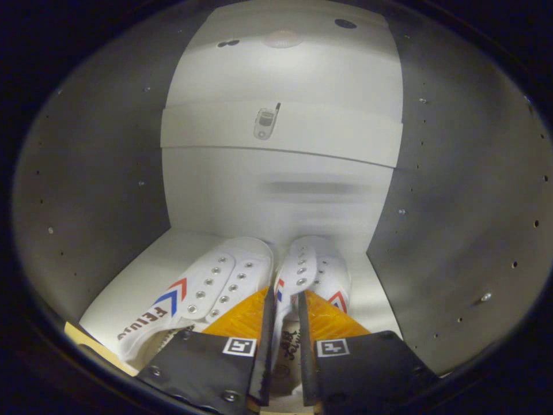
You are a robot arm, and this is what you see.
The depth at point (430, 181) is 13.4 cm.
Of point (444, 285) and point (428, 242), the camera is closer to point (444, 285).
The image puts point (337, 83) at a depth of 17.9 cm.
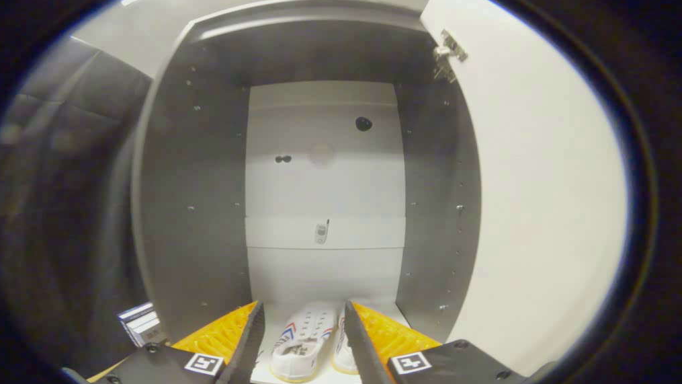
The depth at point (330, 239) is 44.4 cm.
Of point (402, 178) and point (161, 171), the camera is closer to point (161, 171).
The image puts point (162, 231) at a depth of 17.5 cm.
